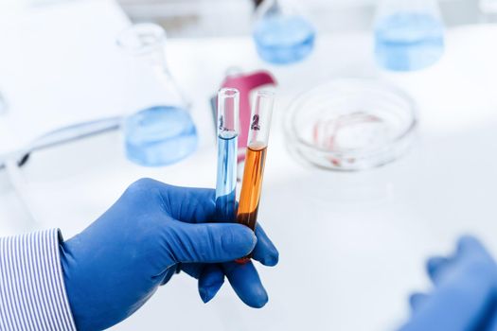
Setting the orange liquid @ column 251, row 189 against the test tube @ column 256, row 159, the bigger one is the test tube.
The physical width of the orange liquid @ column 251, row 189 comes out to 11 mm.
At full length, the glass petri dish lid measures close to 95 mm.
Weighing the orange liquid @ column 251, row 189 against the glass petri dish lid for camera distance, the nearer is the orange liquid.
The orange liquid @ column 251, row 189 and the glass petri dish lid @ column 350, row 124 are 167 mm apart.
